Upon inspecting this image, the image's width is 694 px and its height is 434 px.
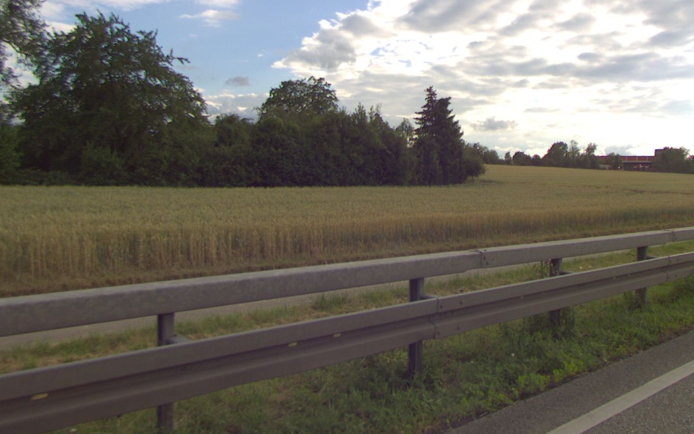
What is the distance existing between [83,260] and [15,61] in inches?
1400

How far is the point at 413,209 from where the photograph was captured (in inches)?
804

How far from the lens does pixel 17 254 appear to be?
37.4 ft

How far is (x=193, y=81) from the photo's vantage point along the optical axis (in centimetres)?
3733

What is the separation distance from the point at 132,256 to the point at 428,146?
4044 cm

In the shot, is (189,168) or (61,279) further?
(189,168)

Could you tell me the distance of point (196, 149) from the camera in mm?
38603

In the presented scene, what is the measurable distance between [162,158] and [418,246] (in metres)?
23.6

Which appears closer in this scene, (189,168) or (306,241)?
(306,241)

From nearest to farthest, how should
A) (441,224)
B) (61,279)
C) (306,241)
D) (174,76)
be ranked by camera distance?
1. (61,279)
2. (306,241)
3. (441,224)
4. (174,76)

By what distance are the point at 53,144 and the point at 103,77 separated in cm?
485

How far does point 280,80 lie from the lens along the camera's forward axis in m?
62.3

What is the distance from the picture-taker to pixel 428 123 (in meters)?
55.9

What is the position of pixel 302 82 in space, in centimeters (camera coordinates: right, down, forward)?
(-499, -1449, 6222)

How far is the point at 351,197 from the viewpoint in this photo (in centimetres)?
2584

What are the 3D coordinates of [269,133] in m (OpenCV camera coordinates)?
(-5.51, -5.71, 39.87)

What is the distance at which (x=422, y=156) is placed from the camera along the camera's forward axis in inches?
1964

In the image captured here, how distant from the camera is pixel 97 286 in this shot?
11.4 m

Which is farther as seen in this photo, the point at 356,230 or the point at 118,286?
the point at 356,230

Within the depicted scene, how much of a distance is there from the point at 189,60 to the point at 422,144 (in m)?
21.9

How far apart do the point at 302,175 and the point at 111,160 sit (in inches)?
512

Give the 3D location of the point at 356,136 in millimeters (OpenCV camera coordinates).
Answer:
(811, -6274, 44848)

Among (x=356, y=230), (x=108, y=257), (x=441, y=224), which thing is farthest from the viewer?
(x=441, y=224)
